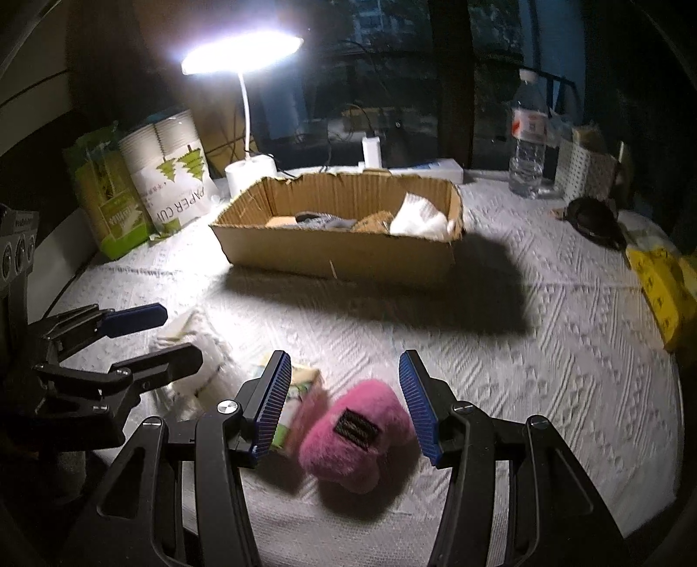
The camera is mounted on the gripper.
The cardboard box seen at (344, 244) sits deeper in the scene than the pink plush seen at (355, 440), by 10 centimeters.
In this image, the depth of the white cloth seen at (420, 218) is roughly 28 centimeters.
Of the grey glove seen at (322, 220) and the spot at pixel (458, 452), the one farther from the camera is the grey glove seen at (322, 220).
